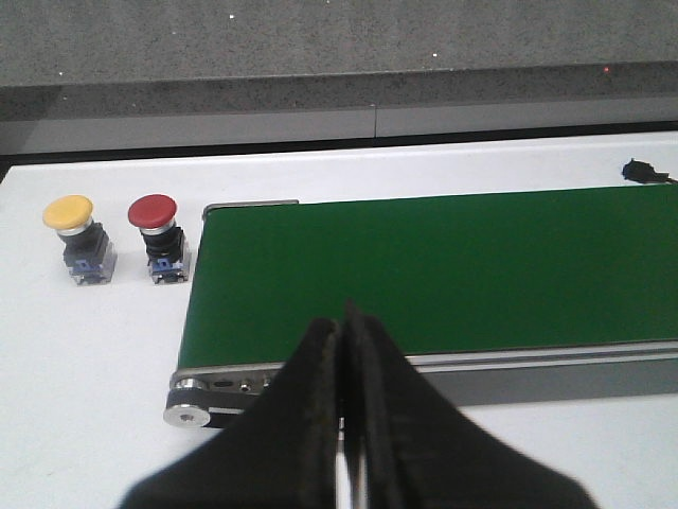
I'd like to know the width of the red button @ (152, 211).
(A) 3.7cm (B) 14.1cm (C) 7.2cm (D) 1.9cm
A
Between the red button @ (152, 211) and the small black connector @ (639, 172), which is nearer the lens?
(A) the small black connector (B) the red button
B
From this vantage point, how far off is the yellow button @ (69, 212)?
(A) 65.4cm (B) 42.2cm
B
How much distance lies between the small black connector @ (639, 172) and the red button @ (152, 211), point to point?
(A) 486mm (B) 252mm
A
